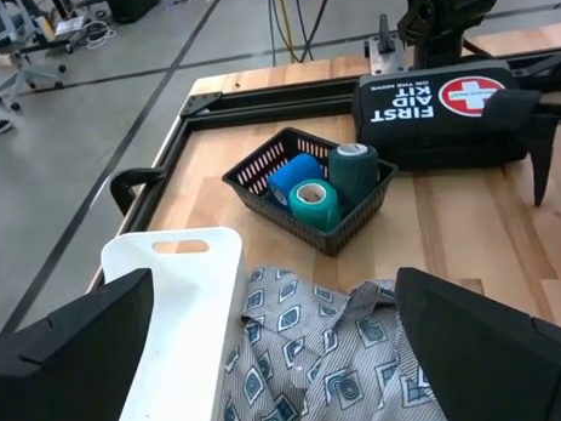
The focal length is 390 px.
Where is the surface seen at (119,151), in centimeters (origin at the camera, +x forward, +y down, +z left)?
(221.8, -34.8, 94.6)

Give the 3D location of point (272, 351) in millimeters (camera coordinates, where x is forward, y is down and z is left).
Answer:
(265, 95, 6)

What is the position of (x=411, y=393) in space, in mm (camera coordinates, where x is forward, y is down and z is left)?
(221, 100, -71)

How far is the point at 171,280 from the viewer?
381 millimetres

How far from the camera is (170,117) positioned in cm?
237.8

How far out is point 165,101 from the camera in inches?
99.61

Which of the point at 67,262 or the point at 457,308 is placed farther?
the point at 67,262

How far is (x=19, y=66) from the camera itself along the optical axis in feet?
10.480

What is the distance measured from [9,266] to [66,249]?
0.948 feet

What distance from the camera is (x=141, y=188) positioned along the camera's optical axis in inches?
20.28

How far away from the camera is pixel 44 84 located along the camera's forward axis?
3.207m

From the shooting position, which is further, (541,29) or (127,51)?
(127,51)

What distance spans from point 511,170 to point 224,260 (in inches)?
12.46

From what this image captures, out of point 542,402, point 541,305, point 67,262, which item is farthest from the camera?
point 67,262

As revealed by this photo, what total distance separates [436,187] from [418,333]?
0.368m

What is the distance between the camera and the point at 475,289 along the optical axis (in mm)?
348

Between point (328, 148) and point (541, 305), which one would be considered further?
point (328, 148)

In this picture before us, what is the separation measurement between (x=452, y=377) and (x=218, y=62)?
2959mm

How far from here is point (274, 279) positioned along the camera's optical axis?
12.54 inches

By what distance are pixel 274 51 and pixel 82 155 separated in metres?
1.425

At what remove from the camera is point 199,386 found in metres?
0.321

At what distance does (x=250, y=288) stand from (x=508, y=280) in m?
0.219

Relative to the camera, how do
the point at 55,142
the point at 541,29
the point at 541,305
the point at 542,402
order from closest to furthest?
the point at 542,402 → the point at 541,305 → the point at 541,29 → the point at 55,142
